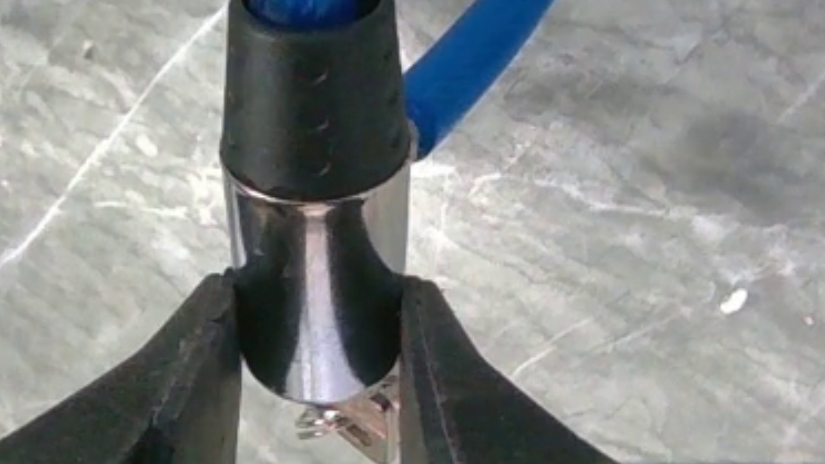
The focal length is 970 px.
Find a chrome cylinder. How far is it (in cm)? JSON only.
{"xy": [313, 247], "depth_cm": 12.1}
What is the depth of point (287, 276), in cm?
12.5
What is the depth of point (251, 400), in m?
0.344
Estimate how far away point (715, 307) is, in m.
0.246
